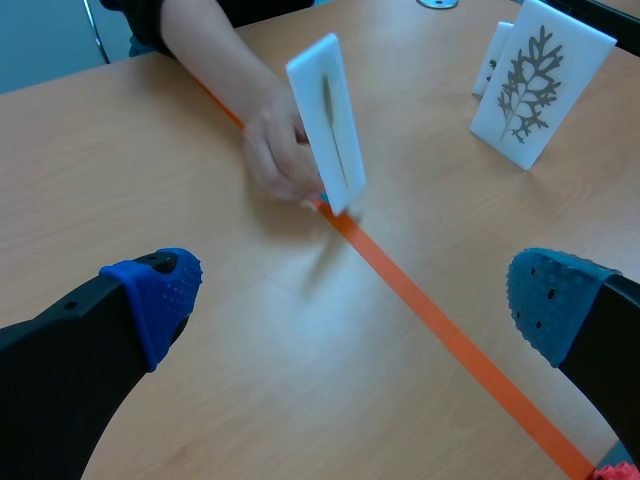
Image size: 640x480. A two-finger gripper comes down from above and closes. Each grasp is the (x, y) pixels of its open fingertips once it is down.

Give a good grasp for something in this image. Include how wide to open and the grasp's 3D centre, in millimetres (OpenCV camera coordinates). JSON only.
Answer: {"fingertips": [[271, 87], [364, 90]], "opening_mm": 68, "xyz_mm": [-4, -116, 287]}

